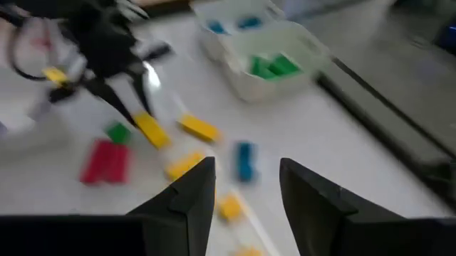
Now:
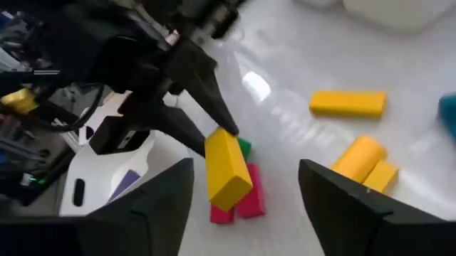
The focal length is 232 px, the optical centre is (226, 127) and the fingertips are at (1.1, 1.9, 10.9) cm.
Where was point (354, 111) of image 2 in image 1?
[201, 134]
